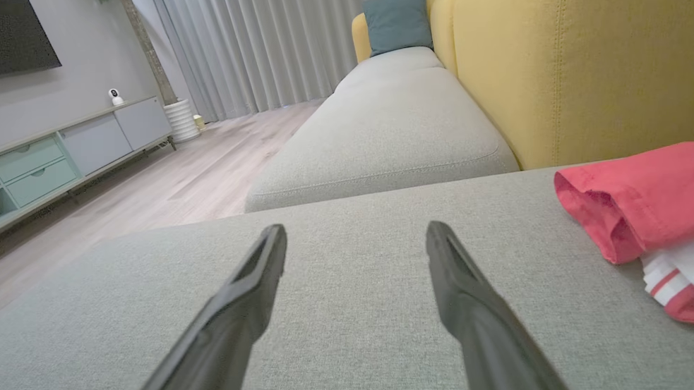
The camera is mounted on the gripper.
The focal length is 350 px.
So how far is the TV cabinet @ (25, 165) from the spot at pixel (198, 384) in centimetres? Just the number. 258
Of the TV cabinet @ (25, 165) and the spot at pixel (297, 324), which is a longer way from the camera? TV cabinet @ (25, 165)
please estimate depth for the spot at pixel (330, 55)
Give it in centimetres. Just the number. 363
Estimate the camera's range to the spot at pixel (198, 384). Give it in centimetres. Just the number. 6
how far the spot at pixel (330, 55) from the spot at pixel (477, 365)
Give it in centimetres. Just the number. 386
